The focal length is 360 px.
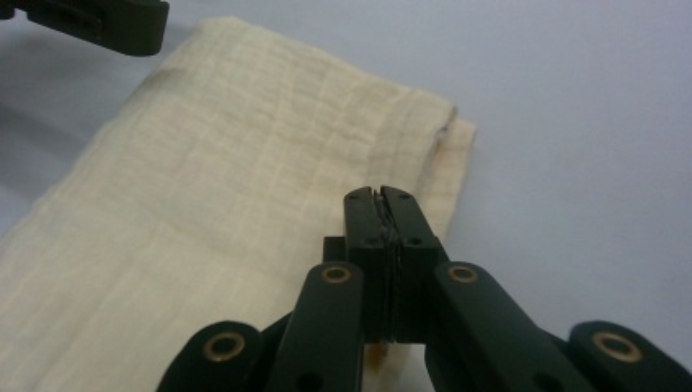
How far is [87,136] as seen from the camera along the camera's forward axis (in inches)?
6.87

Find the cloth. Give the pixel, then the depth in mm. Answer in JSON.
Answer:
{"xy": [204, 188], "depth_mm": 139}

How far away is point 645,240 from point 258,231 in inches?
5.55

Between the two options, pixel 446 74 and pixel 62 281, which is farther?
pixel 446 74

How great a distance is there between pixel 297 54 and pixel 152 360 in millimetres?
149

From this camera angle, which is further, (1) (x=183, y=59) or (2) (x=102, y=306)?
(1) (x=183, y=59)

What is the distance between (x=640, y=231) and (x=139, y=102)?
8.72 inches

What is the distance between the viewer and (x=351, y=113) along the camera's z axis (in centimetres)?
16.1

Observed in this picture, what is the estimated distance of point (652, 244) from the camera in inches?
5.05

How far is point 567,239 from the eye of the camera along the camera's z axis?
0.429 ft

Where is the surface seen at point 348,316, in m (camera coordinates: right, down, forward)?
(0.001, 0.021, 0.062)

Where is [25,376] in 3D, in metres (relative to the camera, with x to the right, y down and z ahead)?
(-0.089, 0.050, 0.098)

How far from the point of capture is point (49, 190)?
156 millimetres

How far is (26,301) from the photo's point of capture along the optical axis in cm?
11.1

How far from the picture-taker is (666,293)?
12.0cm

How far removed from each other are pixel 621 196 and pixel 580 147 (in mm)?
25

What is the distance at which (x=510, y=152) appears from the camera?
0.150 metres
